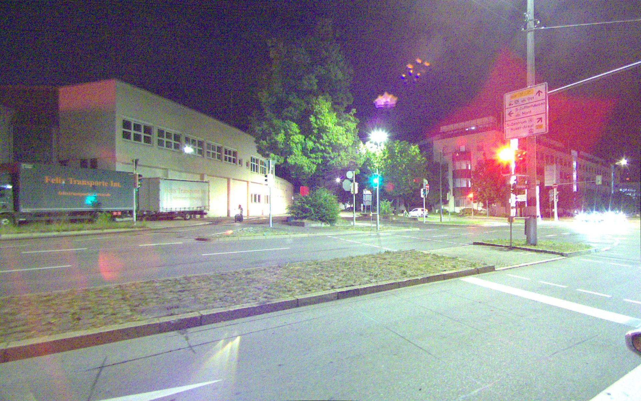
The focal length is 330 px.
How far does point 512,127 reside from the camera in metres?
12.7

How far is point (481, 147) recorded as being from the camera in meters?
65.8

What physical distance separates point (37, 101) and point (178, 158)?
13.7 metres

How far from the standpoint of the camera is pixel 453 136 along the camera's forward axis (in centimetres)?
7044

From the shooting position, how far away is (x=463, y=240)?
1410cm

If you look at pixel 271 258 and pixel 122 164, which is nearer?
pixel 271 258

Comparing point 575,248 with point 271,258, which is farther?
point 575,248

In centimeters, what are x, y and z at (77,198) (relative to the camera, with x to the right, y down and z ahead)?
(-1659, -28, 2223)

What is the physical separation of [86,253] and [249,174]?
1614 inches

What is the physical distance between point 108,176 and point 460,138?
64.5 m

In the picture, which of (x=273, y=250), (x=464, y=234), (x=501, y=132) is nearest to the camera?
(x=273, y=250)

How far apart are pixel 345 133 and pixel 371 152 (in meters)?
23.9

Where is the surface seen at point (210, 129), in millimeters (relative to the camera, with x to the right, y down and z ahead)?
(-13589, -8494, 39607)

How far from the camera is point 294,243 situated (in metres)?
12.2

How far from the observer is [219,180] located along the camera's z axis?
138ft

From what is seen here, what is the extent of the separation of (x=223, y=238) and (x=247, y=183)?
36.5 meters

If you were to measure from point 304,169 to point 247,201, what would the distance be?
93.6 feet

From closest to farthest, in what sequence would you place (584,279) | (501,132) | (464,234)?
1. (584,279)
2. (501,132)
3. (464,234)

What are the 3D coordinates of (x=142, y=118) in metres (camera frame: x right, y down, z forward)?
(-16.62, -7.46, 30.27)

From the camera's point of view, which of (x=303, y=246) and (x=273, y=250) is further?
(x=303, y=246)

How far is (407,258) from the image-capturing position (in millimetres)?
7951

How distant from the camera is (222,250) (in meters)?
10.0

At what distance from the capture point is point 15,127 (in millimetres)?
29407
